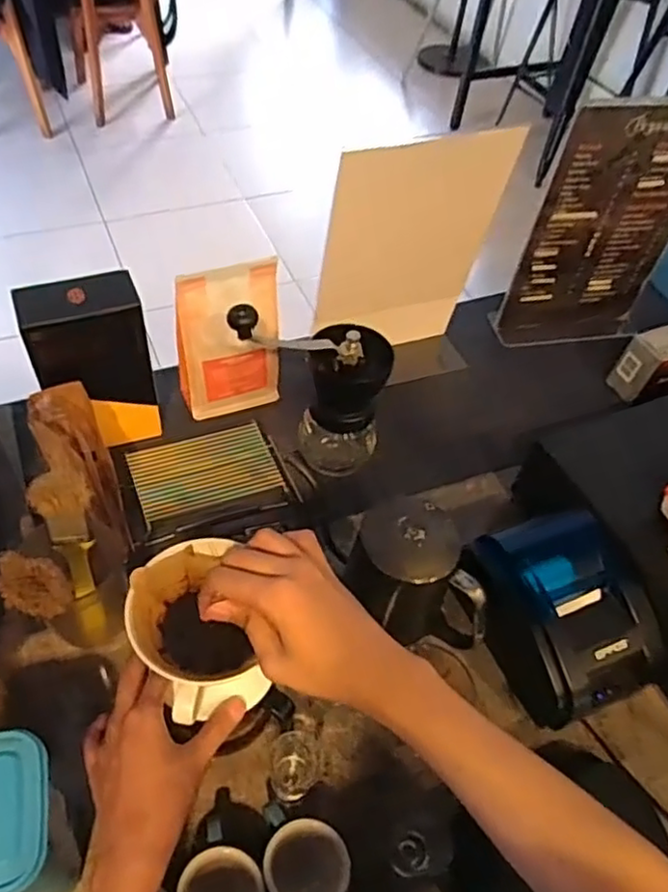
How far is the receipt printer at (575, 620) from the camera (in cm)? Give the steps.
Opposite edges: (519, 524), (607, 705)
Physical size ≈ 19.4 cm
Size in pixels = √((607 − 519)² + (705 − 524)²) = 201 px
Focal length ≈ 650 px
Distance from the camera = focal length × physical size / size in pixels = 650 × 19.4 / 201 = 62.7 cm
